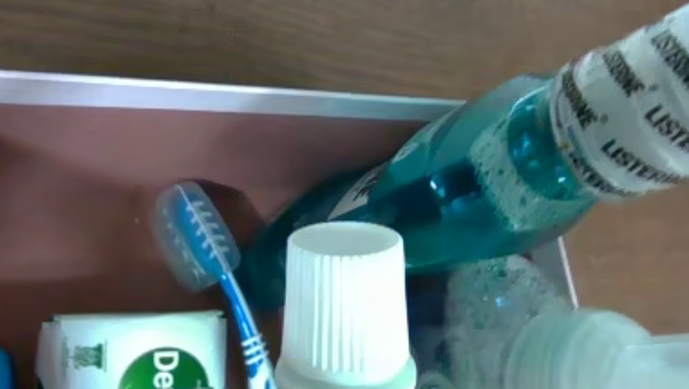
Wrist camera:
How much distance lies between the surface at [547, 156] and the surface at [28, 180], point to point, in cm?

about 15.9 centimetres

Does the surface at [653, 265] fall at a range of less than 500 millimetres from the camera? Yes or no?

yes

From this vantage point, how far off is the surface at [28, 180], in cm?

about 18.9 centimetres

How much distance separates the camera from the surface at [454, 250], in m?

about 0.143 metres

